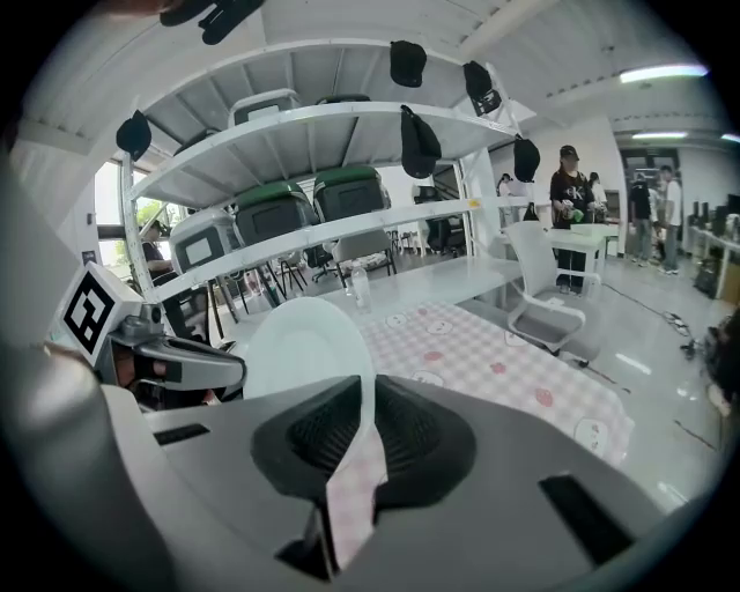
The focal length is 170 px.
the plate @ x=303, y=347 camera depth (m) = 0.14
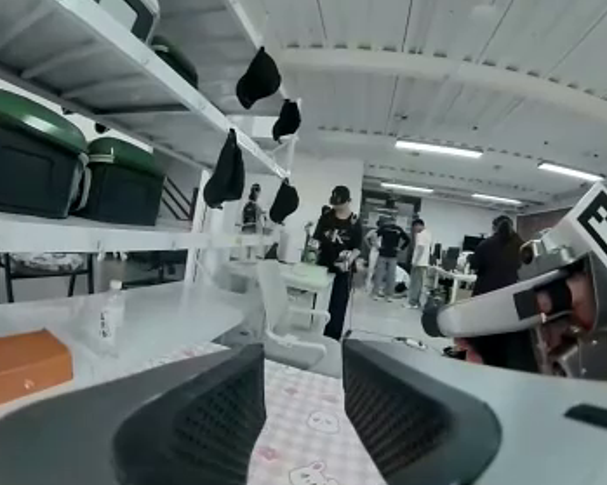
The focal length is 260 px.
pixel x=300, y=63 camera depth (m) = 2.22
